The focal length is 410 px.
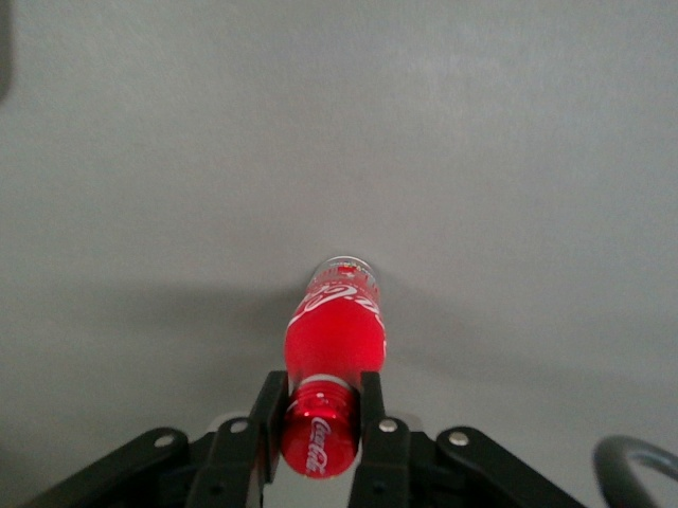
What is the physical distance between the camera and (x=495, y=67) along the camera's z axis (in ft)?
0.92

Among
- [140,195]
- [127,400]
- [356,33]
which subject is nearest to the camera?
[356,33]

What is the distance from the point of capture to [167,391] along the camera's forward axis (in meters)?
0.33

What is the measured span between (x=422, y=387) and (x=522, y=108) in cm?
22.0

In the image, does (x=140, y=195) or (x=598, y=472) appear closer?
(x=140, y=195)

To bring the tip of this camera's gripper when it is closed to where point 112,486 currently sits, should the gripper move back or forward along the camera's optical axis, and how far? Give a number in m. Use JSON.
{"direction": "back", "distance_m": 0.066}

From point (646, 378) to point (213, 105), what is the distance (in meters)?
0.39

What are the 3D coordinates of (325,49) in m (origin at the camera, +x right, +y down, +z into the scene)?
(-0.012, -0.142, 0.280)

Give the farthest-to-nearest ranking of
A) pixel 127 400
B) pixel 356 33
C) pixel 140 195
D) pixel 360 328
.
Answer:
pixel 127 400
pixel 140 195
pixel 356 33
pixel 360 328

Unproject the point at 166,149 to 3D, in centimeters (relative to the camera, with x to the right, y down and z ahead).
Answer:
(-12.8, -7.6, 29.5)

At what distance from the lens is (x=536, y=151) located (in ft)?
0.94

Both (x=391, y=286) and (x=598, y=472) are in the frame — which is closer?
(x=391, y=286)

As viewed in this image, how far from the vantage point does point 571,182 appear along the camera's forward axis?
11.46 inches

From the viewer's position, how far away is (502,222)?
29.8 centimetres

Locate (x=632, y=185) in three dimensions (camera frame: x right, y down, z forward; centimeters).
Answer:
(20.7, -5.0, 29.0)

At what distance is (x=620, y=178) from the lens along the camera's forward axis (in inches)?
11.39

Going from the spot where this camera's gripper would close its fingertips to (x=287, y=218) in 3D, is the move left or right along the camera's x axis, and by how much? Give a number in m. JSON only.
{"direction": "left", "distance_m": 0.032}

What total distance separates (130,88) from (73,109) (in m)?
0.05

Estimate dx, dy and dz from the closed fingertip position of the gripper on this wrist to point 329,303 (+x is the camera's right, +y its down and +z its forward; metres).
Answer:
(0.003, -0.031, 0.034)

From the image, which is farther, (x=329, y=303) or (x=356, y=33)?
(x=356, y=33)

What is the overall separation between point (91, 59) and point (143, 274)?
15.7 cm

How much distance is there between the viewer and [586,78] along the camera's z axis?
278mm

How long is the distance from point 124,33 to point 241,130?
10.3cm

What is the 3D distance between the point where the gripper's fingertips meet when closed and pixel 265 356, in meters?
0.17

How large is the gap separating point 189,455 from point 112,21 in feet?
0.99

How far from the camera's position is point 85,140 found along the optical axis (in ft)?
0.97

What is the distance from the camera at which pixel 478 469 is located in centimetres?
8.9
